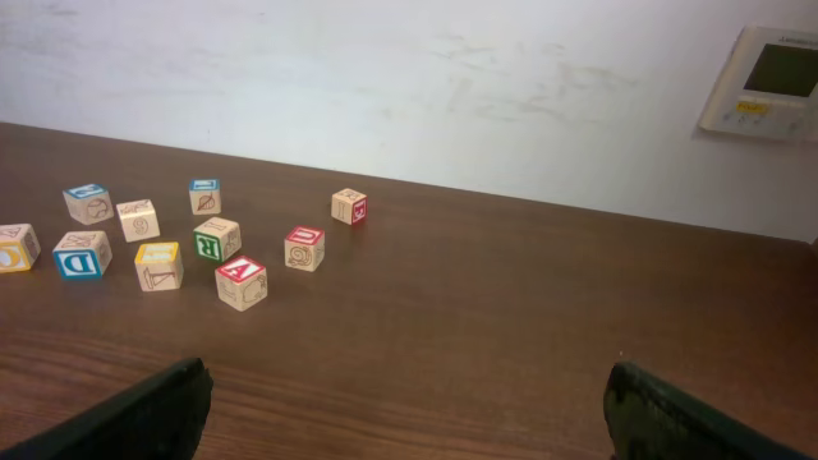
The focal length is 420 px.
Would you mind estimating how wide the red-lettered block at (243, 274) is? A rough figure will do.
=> 43 mm
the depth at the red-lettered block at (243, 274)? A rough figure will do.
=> 343 mm
